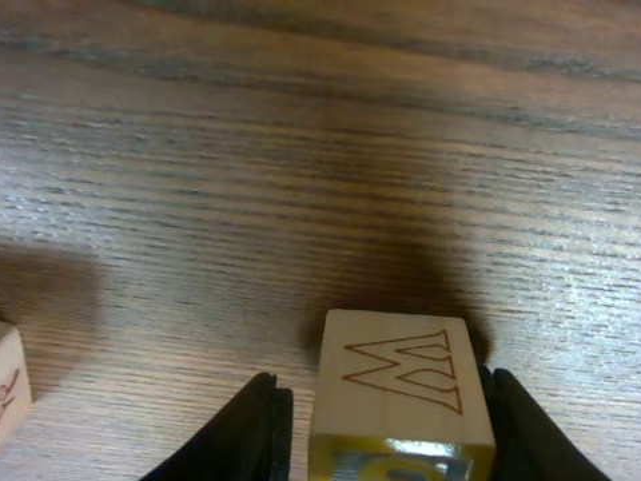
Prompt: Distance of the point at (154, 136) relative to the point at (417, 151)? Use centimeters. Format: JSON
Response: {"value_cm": 4.6}

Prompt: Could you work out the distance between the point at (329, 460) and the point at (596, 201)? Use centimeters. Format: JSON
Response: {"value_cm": 6.6}

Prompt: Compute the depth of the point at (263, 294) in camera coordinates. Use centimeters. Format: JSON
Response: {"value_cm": 9.4}

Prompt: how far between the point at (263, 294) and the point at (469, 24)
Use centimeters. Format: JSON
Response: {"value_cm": 6.4}

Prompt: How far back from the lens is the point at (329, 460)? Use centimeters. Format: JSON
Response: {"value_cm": 7.1}

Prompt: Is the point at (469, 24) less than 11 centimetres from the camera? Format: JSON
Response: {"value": true}

